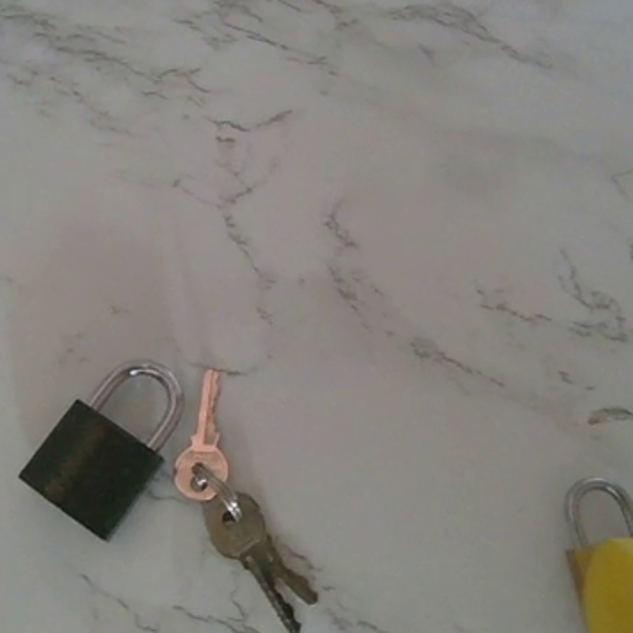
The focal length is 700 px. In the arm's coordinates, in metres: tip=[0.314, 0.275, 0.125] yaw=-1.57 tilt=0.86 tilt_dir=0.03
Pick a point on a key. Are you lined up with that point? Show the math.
Key: at (242, 539)
Going straight down, the gripper lands at: (249, 602)
Error right in the picture ≈ -0.002 m
Error up in the picture ≈ 0.017 m
Picture right, in the arm's axes = (cos(yaw), sin(yaw)) = (cos(-1.57), sin(-1.57)) = (0.001, -1.000)
Picture up, in the arm's axes = (-sin(yaw), cos(yaw)) = (1.000, 0.001)
Move = error right · picture right + error up · picture up = -0.002 · (0.001, -1.000) + 0.017 · (1.000, 0.001) = (0.017, 0.002) m
Goal = tip + move = (0.314, 0.275) + (0.017, 0.002) = (0.331, 0.277) m
Distance to move = √(0.017² + 0.002²) = 0.017 m
Lined up (within 0.02 m)? 0.017 < 0.02, so yes
